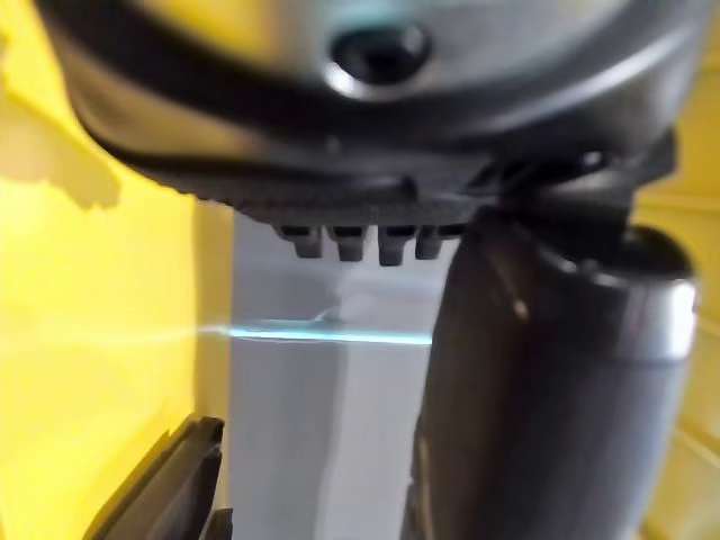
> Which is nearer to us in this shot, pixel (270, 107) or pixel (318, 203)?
Pixel (270, 107), I think.
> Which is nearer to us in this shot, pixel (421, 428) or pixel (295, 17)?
Pixel (295, 17), I think.
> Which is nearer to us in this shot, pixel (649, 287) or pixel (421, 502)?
Pixel (649, 287), I think.
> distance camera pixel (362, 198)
About 6.3 centimetres.
